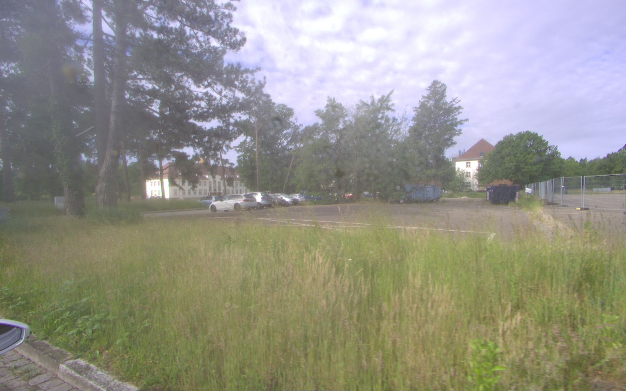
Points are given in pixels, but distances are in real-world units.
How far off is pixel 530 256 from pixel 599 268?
2.67 ft

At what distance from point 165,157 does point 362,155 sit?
1223 inches

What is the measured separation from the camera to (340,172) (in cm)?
3038

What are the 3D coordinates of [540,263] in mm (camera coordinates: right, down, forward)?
(2629, 692, 3712)

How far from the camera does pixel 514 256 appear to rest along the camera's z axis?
4.07m

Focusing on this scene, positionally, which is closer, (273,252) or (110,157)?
(273,252)

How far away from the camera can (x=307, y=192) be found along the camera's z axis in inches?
1424

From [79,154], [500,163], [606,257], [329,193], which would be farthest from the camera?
[500,163]

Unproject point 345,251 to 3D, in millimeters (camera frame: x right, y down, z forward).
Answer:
(525, 777, 5192)

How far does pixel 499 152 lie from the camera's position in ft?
222

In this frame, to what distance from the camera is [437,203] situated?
28.9m

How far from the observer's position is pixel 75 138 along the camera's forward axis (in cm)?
1460

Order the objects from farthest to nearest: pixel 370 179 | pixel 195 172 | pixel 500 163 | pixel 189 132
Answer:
pixel 500 163 > pixel 195 172 > pixel 370 179 > pixel 189 132

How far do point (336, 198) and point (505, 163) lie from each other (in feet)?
176

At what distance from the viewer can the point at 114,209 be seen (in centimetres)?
1260

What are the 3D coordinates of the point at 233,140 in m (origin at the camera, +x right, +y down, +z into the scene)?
(-4.98, -3.67, 19.91)

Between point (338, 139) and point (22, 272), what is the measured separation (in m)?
27.8

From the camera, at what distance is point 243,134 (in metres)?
20.0

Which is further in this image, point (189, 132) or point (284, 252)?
point (189, 132)

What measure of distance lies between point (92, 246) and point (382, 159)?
24.9 metres

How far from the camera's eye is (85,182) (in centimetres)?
1487

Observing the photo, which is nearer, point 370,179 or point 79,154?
point 79,154

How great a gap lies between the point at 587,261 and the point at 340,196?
96.8 feet
